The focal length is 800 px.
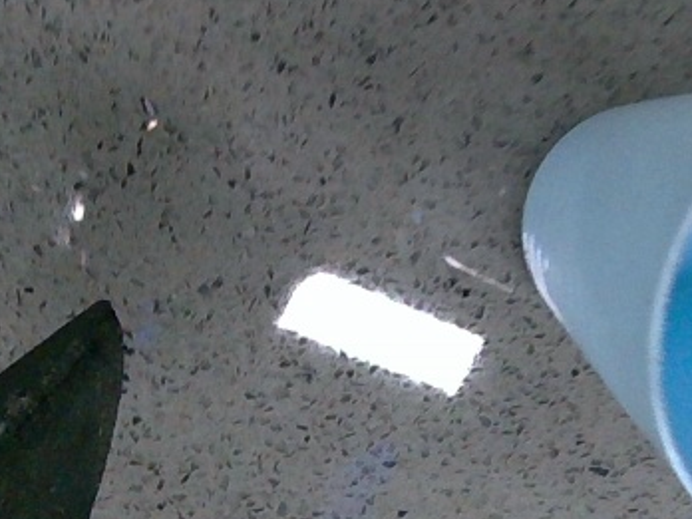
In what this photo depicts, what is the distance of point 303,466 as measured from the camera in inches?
7.66

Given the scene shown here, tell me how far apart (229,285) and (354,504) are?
0.063 m

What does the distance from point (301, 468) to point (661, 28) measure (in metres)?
0.136

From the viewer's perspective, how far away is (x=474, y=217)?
0.187 meters

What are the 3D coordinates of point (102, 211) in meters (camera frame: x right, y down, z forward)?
(-0.053, -0.011, 0.174)

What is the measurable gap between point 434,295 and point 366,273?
1.7 centimetres

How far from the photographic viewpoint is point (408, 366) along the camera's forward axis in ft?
0.632

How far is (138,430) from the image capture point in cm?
18.7

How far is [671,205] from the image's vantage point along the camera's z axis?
0.110 meters

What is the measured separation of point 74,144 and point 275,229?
4.7cm

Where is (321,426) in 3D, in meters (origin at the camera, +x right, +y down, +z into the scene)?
(-0.006, 0.039, 0.193)

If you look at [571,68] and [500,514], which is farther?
[500,514]

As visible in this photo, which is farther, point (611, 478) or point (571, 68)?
point (611, 478)

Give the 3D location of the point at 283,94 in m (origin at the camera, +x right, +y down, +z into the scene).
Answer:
(-0.014, -0.036, 0.174)

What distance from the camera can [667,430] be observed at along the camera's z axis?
0.353 ft

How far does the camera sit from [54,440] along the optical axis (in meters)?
0.086

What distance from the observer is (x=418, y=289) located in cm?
18.8

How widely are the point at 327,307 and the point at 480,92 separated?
0.200 feet

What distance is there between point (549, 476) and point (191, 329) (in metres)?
0.098

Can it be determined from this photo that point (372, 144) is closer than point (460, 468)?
Yes

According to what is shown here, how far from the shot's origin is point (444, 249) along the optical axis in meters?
0.187
